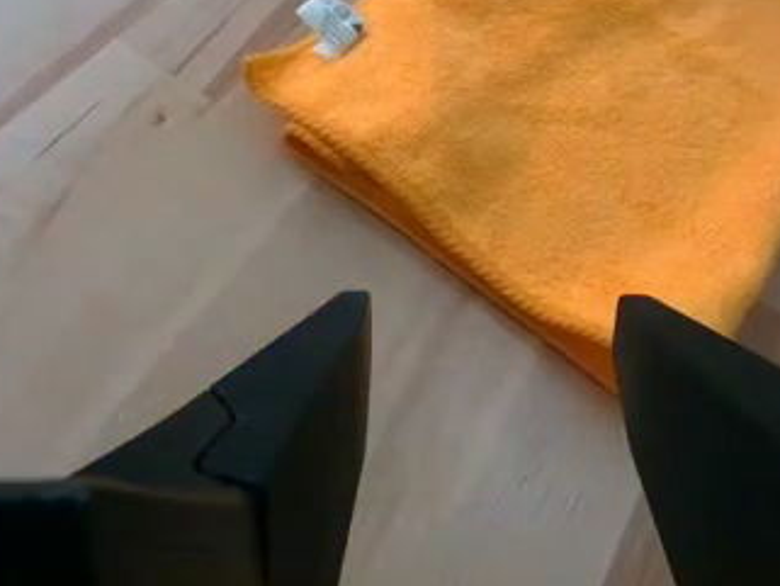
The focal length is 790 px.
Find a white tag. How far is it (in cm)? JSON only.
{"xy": [329, 18], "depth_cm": 27.6}
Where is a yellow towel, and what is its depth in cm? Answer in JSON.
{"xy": [584, 100], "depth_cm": 29.1}
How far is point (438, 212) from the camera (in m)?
0.250
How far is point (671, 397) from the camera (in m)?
0.085
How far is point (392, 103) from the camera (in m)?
0.263
